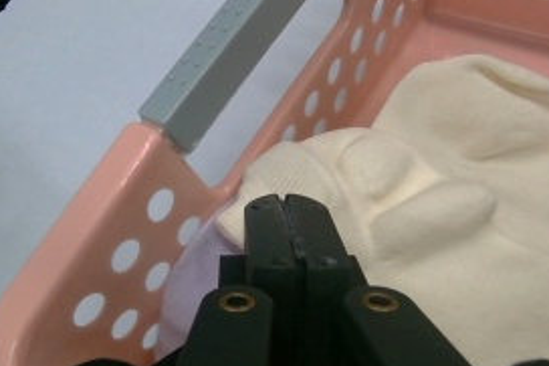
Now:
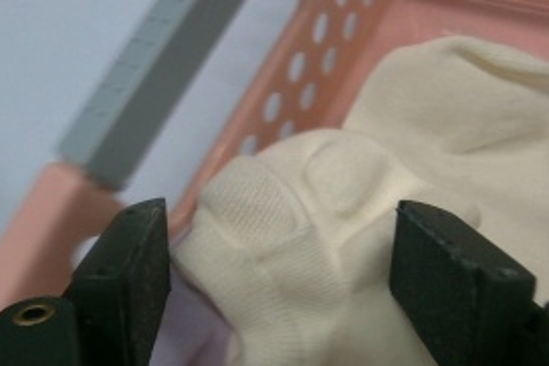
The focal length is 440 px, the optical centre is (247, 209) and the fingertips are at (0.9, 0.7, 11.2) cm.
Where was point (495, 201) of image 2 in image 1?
[507, 198]
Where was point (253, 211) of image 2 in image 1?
[292, 186]
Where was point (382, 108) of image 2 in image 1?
[408, 113]
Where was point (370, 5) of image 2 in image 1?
[398, 26]
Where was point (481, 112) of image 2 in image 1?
[495, 122]
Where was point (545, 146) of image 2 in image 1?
out of view
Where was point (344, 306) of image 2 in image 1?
[374, 270]
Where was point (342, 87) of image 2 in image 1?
[369, 96]
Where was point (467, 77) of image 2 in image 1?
[484, 91]
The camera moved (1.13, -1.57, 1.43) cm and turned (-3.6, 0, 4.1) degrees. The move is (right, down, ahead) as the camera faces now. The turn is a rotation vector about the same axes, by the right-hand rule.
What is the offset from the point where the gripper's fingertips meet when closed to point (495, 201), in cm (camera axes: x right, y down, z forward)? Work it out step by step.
Match in image 1: (507, 198)
Lens distortion: small
With the camera's turn undone = (507, 198) rotated by (3.6, 0, -4.1) degrees = (506, 152)
Parallax in y = 152 - 201 = -49 px
Pixels from centre = 152 - 209 = -57 px
Depth = (focal length * move down - pixels from centre * move ahead) / parallax = (440 * (-1.57) - (-57) * 1.43) / (-49) = (-690.8 - (-81.51)) / (-49) = -609.29 / (-49) = 12.4 cm
Right of the camera = (x - centre x) * depth / focal length = (495 - 247) * 12.4 / 440 = 7.0 cm
Down from the camera = (y - centre y) * depth / focal length = (201 - 209) * 12.4 / 440 = -0.2 cm
Offset = (right, down, depth) - fingertips = (7.0, -0.2, 12.4) - (0.9, 0.7, 11.2) = (6.1, -0.9, 1.2) cm
Would closing now pinch that exact spot? no
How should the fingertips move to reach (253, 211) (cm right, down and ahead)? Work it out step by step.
Match in image 1: (292, 186)
Lens distortion: small
With the camera's turn undone = (292, 186) rotated by (3.6, 0, -4.1) degrees = (289, 155)
Parallax in y = 155 - 211 = -56 px
Pixels from centre = 155 - 209 = -54 px
Depth = (focal length * move down - pixels from centre * move ahead) / parallax = (440 * (-1.57) - (-54) * 1.43) / (-56) = (-690.8 - (-77.22)) / (-56) = -613.58 / (-56) = 11.0 cm
Right of the camera = (x - centre x) * depth / focal length = (253 - 247) * 11.0 / 440 = 0.1 cm
Down from the camera = (y - centre y) * depth / focal length = (211 - 209) * 11.0 / 440 = 0.1 cm
Offset = (right, down, depth) - fingertips = (0.1, 0.1, 11.0) - (0.9, 0.7, 11.2) = (-0.8, -0.6, -0.2) cm
Would closing now pinch that exact spot? yes
